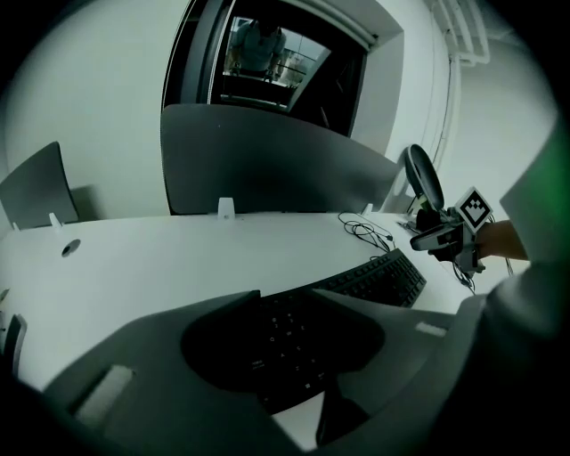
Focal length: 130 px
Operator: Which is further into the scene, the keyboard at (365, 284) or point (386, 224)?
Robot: point (386, 224)
